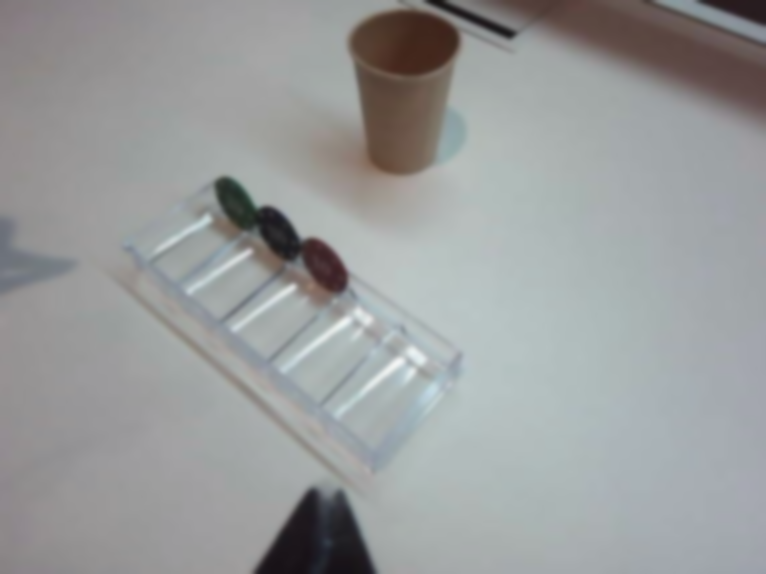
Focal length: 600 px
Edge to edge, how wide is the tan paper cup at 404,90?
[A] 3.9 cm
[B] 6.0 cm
[B]
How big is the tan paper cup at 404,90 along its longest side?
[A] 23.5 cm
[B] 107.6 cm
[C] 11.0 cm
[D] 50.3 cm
[C]
